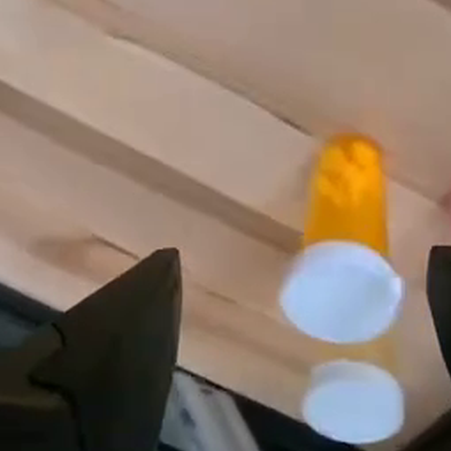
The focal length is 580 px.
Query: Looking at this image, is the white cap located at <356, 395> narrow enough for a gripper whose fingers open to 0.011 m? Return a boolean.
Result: False
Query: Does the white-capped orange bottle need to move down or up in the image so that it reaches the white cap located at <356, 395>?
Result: Down.
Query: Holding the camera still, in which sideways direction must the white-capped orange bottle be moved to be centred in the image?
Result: Left.
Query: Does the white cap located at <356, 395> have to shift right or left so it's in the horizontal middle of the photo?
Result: Left.
